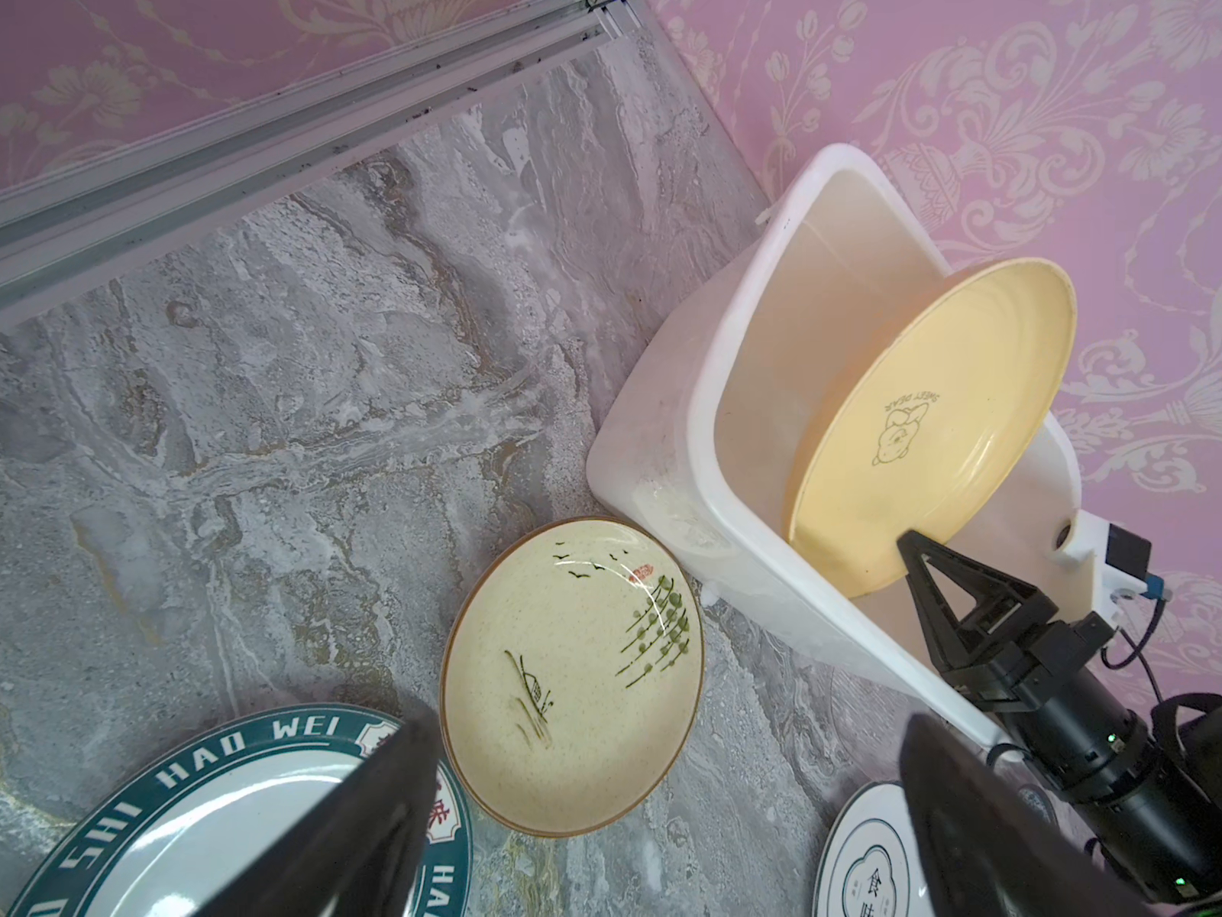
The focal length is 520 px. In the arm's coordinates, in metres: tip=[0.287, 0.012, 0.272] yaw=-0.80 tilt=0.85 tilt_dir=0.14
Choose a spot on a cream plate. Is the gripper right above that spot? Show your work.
Cream plate: pixel (927, 422)
Spot straight below the gripper: (416, 617)
Error right in the image ≈ 0.254 m
Error up in the image ≈ 0.108 m
Image right, in the arm's axes = (cos(yaw), sin(yaw)) = (cos(-0.80), sin(-0.80)) = (0.697, -0.717)
Image up, in the arm's axes = (-sin(yaw), cos(yaw)) = (0.717, 0.697)
Move = error right × image right + error up × image up = 0.254 × (0.697, -0.717) + 0.108 × (0.717, 0.697) = (0.254, -0.107) m
New position = tip + move = (0.287, 0.012) + (0.254, -0.107) = (0.541, -0.095) m
Length of the move = √(0.254² + (-0.107)²) = 0.276 m
Lined up (within 0.02 m)? 0.276 ≥ 0.02, so no
